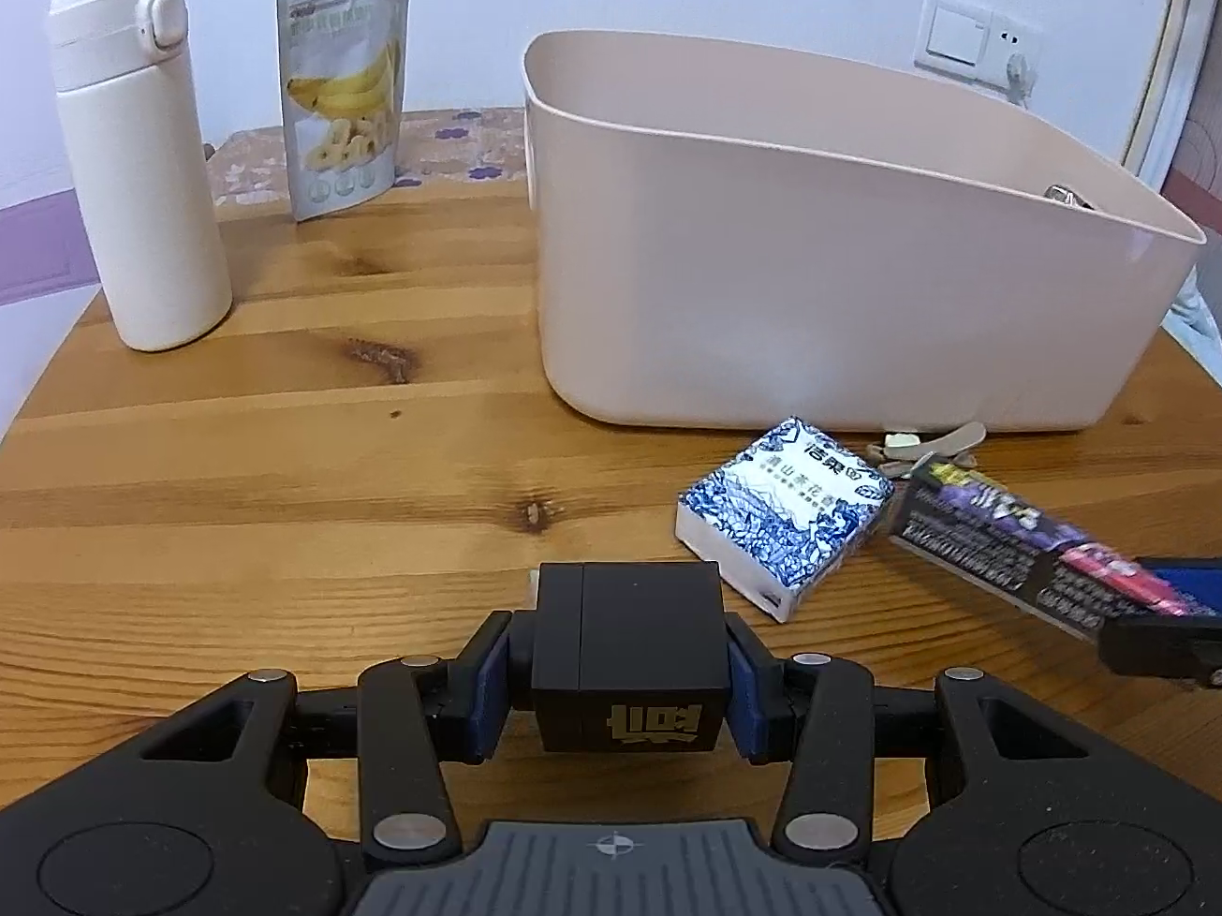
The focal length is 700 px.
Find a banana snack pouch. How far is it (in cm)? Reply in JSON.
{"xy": [339, 23], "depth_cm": 32.3}
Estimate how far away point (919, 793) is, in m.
0.16
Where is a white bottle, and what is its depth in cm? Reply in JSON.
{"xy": [121, 66], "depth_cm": 18.8}
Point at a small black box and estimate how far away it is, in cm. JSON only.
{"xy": [630, 641], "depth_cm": 12.9}
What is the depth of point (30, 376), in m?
0.50
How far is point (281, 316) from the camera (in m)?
0.31
